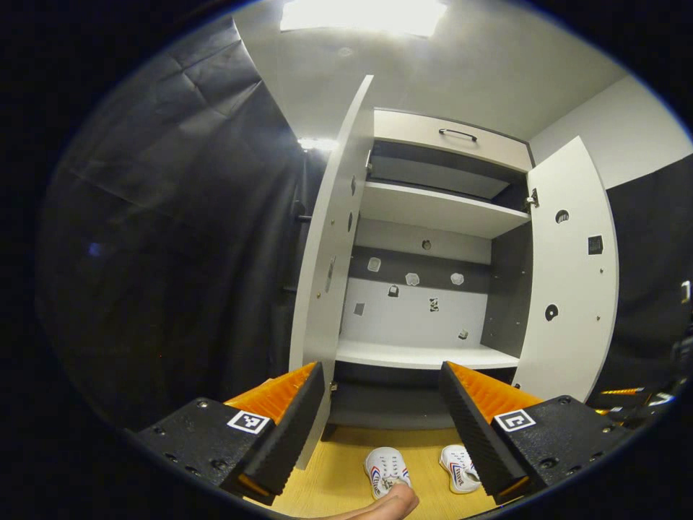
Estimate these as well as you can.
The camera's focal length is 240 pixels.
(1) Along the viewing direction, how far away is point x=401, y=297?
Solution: roughly 69.3 centimetres
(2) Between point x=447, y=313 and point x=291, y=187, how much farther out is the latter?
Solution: roughly 48.9 centimetres
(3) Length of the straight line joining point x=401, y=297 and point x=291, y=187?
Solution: roughly 86.7 centimetres
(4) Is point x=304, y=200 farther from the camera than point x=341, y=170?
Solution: yes
